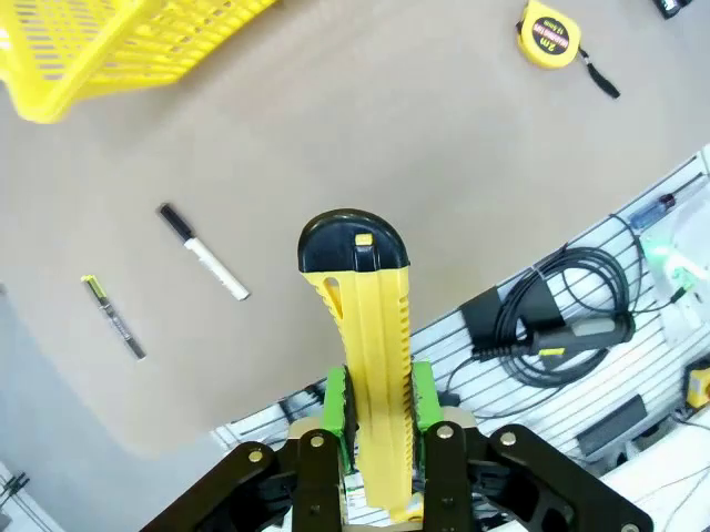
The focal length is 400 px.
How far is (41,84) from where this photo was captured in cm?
20.7

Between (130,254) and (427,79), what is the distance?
38.5 cm

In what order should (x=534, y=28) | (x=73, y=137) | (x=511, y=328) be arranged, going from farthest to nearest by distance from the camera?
(x=511, y=328), (x=73, y=137), (x=534, y=28)

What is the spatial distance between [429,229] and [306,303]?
0.15 m

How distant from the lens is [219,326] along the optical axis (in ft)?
1.48

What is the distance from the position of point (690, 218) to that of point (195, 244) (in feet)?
2.34

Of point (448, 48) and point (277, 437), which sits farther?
point (277, 437)

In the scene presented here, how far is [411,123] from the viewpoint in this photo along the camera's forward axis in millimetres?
360

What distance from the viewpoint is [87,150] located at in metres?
0.39

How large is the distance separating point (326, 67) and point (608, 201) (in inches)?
12.77

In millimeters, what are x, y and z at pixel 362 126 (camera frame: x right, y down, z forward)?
(2, -150, 365)

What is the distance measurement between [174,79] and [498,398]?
0.66 meters

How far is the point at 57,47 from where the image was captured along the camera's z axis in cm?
23.1

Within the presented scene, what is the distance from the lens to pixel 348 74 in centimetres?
34.7

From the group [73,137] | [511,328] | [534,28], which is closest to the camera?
[534,28]

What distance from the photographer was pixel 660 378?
0.61 m

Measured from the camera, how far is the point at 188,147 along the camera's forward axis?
1.248ft

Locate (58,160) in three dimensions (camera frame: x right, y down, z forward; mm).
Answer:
(-384, -157, 391)

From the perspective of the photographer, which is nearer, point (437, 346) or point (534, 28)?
point (534, 28)

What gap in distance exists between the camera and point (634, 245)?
1.760 feet

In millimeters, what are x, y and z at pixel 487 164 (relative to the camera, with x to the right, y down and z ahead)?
(125, -117, 369)

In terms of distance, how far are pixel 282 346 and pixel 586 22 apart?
19.53 inches
